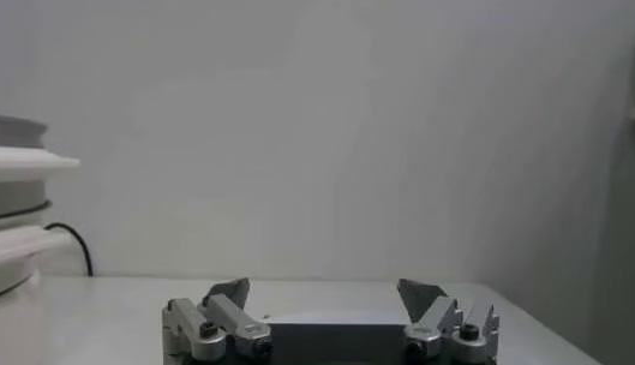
Checking: how far is the point at (255, 241) from my camera right now?
About 0.615 m from the camera.
If I'm looking through this camera, how far away is the point at (133, 163)?
Maybe 0.601 m.
Say the depth of the point at (282, 78).
The depth is 0.594 m.
I'm wondering how far the point at (133, 163) is from the point at (149, 105).
Close to 0.094 m.
Find the depth of the point at (479, 4).
Depth: 0.596 m.
If I'm looking through this camera, how far away is the point at (149, 105)?
The point at (149, 105) sits about 0.601 m away.
